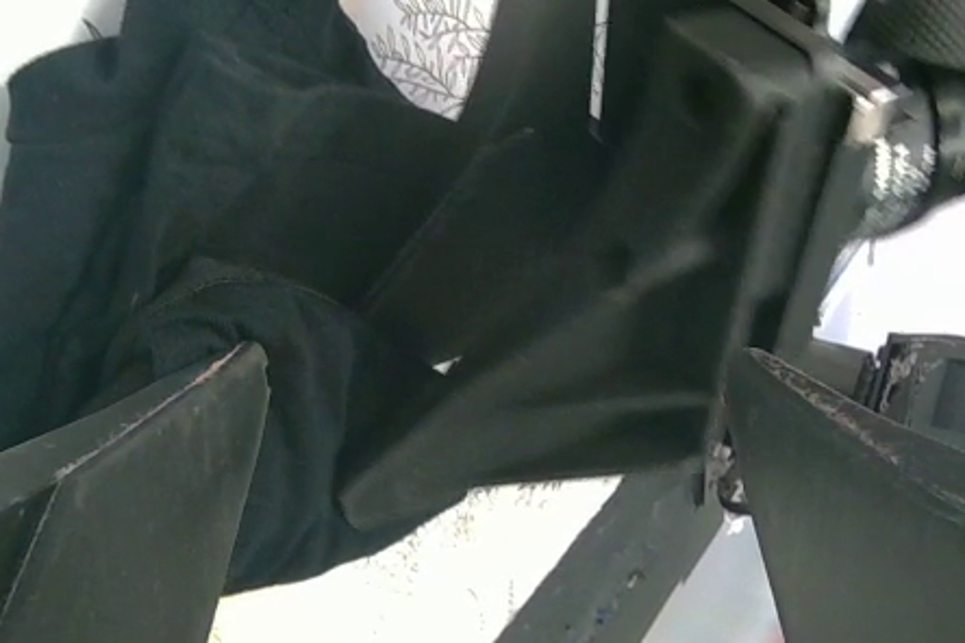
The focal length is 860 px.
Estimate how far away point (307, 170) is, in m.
0.16
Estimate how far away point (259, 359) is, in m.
0.15
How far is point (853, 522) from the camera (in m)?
0.10
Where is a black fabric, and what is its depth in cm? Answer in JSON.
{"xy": [220, 174], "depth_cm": 14.7}
